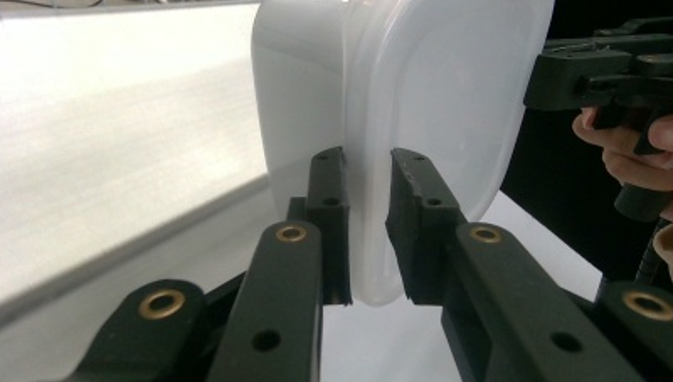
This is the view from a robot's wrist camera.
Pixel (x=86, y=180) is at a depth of 35.3 centimeters.
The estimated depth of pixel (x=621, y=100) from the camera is 16.0 centimeters.
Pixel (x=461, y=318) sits 7.1 centimeters from the camera.
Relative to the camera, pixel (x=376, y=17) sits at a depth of 10.1 centimeters.
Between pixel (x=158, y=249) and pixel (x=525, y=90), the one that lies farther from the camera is pixel (x=158, y=249).
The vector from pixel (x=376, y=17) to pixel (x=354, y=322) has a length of 32.2 centimeters.
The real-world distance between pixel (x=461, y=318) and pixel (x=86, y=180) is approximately 38.9 centimeters.
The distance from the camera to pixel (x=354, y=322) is 36.7 centimeters.
